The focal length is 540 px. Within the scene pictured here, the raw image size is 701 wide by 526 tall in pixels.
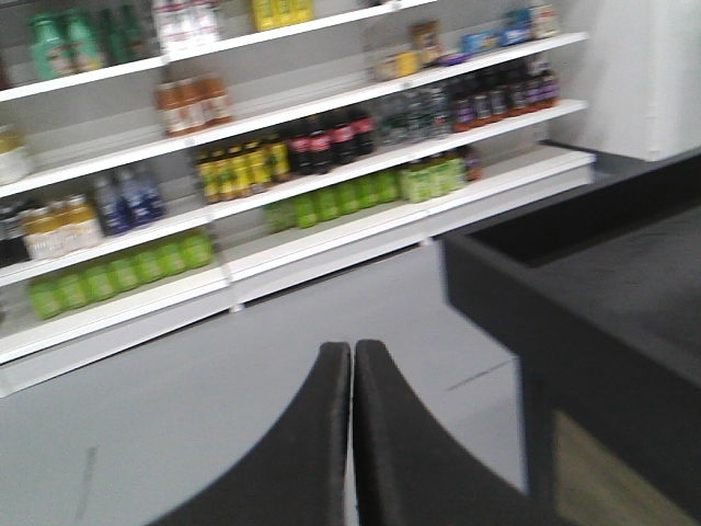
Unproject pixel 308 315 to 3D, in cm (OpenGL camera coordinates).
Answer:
(-15.3, -26.7, -212.6)

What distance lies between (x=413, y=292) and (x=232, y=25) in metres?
1.321

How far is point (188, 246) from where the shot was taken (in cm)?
231.1

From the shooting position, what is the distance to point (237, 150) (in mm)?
2263

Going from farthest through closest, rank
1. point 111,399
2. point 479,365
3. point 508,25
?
1. point 508,25
2. point 111,399
3. point 479,365

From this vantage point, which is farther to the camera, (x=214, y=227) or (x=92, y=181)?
(x=214, y=227)

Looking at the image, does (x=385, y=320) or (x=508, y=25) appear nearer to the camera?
(x=385, y=320)

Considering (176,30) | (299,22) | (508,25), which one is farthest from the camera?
(508,25)

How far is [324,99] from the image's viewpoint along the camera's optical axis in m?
2.339

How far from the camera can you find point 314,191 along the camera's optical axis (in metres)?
2.484

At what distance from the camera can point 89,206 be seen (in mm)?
2094

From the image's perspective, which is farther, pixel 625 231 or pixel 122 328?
pixel 122 328

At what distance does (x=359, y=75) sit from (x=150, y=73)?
93.4 cm

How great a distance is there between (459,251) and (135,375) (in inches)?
66.36

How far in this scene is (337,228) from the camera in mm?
2462

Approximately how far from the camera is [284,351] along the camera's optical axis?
1.926 meters

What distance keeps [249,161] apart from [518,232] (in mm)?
1725

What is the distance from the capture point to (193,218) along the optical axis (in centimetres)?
217.9

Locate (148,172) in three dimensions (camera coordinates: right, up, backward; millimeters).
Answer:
(-824, 310, -2262)

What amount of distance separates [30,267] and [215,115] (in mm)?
903

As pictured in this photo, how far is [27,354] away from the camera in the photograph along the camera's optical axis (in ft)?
6.700

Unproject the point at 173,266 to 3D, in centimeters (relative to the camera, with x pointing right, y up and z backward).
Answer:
(-73.8, -8.3, -231.6)

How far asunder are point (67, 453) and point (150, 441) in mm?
268
